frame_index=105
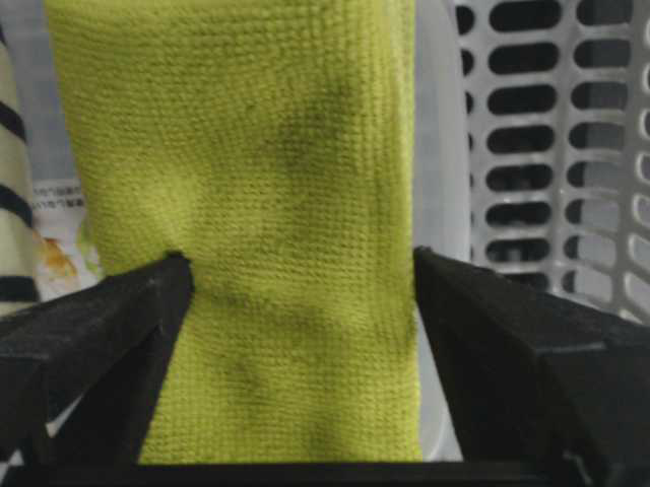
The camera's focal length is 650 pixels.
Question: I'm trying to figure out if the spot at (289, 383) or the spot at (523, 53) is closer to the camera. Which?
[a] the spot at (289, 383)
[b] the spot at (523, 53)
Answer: [a]

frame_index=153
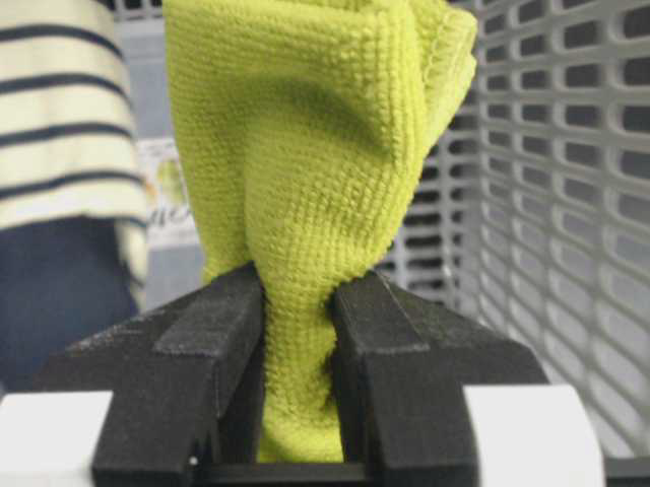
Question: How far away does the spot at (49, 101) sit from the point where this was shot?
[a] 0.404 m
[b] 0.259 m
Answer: [b]

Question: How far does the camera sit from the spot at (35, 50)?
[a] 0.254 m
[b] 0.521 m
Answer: [a]

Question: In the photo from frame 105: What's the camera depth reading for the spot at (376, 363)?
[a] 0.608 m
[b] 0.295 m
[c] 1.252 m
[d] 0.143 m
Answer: [d]

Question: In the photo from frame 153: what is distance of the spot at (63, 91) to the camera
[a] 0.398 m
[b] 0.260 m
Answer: [b]

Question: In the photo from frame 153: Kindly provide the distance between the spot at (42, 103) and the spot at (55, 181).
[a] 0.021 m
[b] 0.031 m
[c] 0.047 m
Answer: [b]

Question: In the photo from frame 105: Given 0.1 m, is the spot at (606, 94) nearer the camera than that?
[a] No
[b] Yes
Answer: [a]

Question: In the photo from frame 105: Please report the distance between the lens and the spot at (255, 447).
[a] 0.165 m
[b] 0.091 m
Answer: [a]

